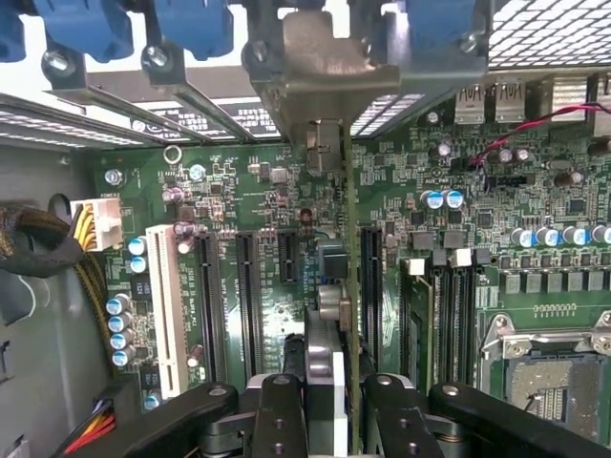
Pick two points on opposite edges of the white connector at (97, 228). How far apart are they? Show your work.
Actual size ~ 2.3 cm
Endpoints: (95, 198), (99, 250)
Size in the image = sqrt((99 - 95)**2 + (250 - 198)**2) = 52 px
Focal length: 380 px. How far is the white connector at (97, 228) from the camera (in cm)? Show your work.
Depth = focal length * actual size / size in the image = 380 * 2.3 / 52 = 16.8 cm
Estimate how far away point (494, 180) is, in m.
0.172
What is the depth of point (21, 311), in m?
0.143
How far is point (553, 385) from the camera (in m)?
0.195
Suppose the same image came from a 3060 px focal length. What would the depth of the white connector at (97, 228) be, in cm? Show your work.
Depth = focal length * actual size / size in the image = 3060 * 2.3 / 52 = 135.3 cm
